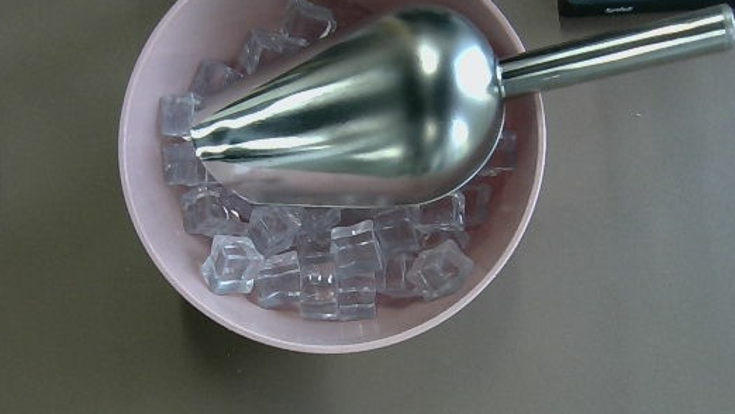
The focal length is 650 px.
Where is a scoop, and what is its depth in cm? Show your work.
Position in the image: (382, 116)
Endpoints: (433, 7), (492, 151)
Size in the image = √((492 - 433)² + (151 - 7)²) = 156 px
Actual size ≈ 7.0 cm
Depth = focal length · actual size / size in the image = 650 · 7.0 / 156 = 29.2 cm
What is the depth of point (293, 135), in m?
0.303
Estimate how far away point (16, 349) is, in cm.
40.3
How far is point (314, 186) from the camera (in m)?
0.317
